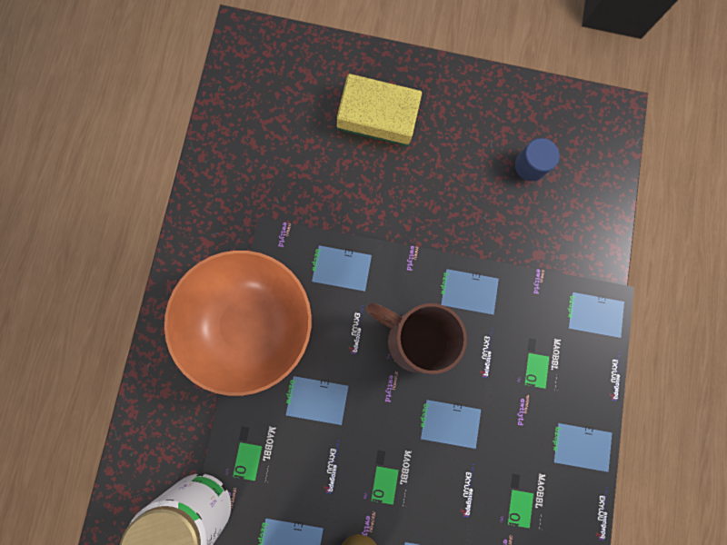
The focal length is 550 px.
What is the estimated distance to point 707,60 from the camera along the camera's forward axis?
170.4 centimetres

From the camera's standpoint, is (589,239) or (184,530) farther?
(589,239)

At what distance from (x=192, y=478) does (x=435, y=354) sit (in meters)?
0.287

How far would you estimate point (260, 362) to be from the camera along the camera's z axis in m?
0.600

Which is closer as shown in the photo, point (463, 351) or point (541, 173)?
point (463, 351)

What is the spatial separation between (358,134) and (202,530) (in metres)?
0.450

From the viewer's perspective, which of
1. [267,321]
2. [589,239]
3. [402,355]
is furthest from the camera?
[589,239]

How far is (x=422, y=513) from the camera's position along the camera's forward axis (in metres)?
0.593

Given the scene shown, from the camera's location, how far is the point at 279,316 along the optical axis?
61.4cm

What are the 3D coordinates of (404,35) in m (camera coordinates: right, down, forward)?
(0.125, -0.715, 1.660)

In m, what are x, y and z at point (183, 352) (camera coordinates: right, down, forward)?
(-0.187, 0.083, 0.570)

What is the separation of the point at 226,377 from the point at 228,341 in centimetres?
4.3

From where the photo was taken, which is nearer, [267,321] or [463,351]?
[463,351]

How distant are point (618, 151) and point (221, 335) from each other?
0.525m

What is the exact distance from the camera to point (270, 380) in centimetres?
56.7

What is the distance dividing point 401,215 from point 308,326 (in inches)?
7.08

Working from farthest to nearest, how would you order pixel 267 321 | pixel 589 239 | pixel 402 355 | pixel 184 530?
pixel 589 239, pixel 267 321, pixel 402 355, pixel 184 530

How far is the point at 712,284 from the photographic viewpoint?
1.584 m

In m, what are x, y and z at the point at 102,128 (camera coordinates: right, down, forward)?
(-0.741, -0.409, 1.560)

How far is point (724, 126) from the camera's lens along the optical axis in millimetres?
1670

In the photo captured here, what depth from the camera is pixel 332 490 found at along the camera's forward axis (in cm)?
59.2

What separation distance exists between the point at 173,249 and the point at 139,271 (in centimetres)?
95.7

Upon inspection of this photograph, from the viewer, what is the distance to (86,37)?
5.258 ft
